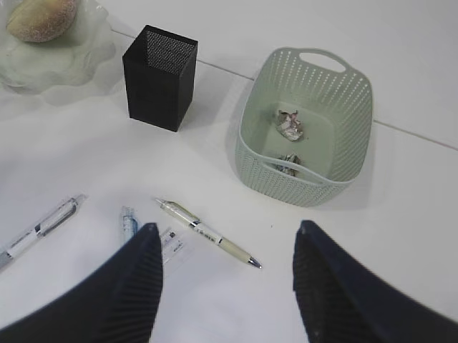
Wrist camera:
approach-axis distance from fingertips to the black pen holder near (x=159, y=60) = 0.410m
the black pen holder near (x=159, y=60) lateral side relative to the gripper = Left
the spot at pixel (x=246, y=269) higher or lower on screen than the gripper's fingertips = Lower
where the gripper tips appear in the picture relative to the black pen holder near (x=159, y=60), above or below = Below
